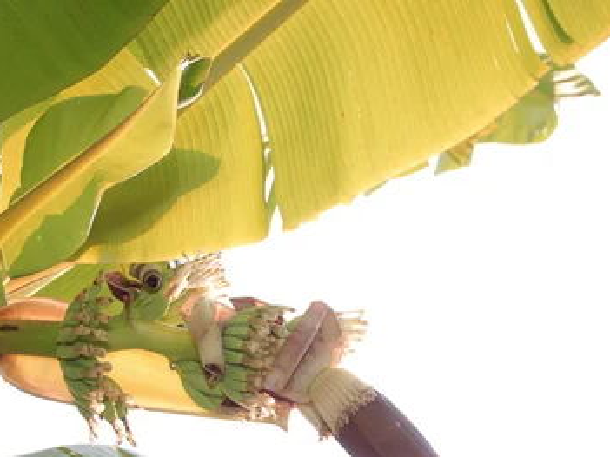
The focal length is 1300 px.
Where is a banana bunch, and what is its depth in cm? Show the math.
Location: (91, 364)
Opposite edges: (79, 294), (119, 442)
Size in pixels = √((119 - 79)² + (442 - 294)²) = 153 px
True size ≈ 22.0 cm
Depth = focal length · true size / size in pixels = 1300 · 22.0 / 153 = 186.9 cm
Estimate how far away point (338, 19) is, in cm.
220.2
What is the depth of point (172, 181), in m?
2.257
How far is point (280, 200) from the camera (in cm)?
229.0
